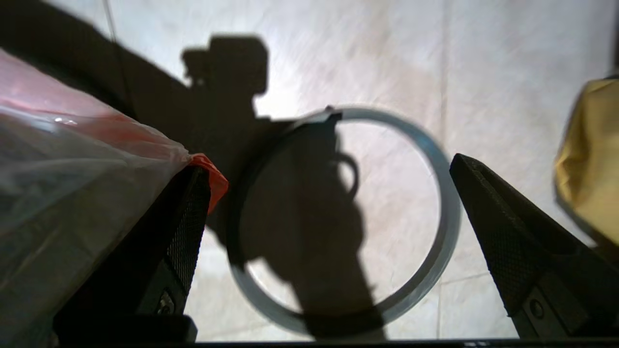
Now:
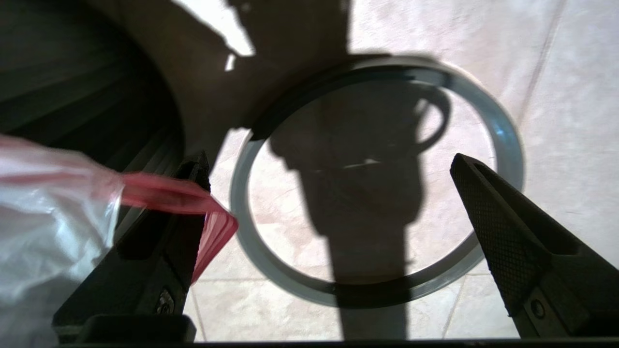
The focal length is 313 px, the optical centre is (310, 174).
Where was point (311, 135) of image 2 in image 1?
[288, 176]
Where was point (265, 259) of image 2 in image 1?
[261, 300]
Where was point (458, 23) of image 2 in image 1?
[382, 80]
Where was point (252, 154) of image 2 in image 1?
[241, 199]
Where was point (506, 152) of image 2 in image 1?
[441, 168]
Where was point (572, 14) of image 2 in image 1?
[453, 66]
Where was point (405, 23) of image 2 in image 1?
[345, 83]
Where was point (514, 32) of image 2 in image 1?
[421, 81]
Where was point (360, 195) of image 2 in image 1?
[336, 222]
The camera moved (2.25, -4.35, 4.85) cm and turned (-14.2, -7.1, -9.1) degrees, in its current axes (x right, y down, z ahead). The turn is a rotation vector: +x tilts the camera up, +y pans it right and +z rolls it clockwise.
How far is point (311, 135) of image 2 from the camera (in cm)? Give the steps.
In image 1: (288, 176)
Lens distortion: small
With the camera's turn undone = (288, 176) rotated by (14.2, 7.1, 9.1) degrees = (333, 97)
Shift in y = 97 − 135 = -38 px
Pixels from centre = 97 − 174 = -77 px
Depth = (focal length × move down − pixels from centre × move ahead) / shift = (313 × (-4.35) − (-77) × 4.85) / (-38) = (-1361.55 − (-373.45)) / (-38) = -988.1 / (-38) = 26.0 cm
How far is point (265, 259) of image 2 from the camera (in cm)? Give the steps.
In image 1: (261, 300)
Lens distortion: small
With the camera's turn undone = (261, 300) rotated by (14.2, 7.1, 9.1) degrees = (290, 210)
Shift in y = 210 − 259 = -49 px
Pixels from centre = 210 − 174 = 36 px
Depth = (focal length × move down − pixels from centre × move ahead) / shift = (313 × (-4.35) − 36 × 4.85) / (-49) = (-1361.55 − 174.6) / (-49) = -1536.15 / (-49) = 31.4 cm
